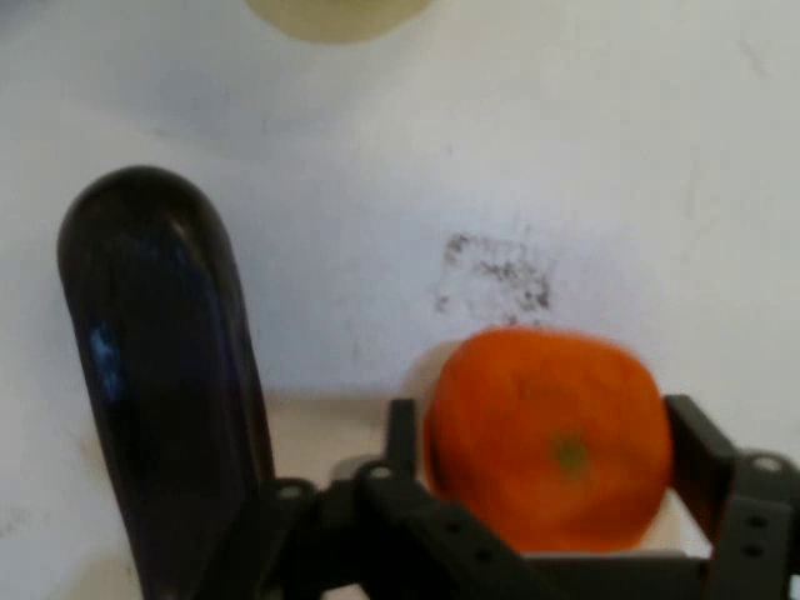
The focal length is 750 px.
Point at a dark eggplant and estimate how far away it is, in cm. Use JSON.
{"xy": [145, 255], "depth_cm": 17.3}
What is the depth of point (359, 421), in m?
0.215
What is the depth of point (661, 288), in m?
0.225
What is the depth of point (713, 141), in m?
0.229
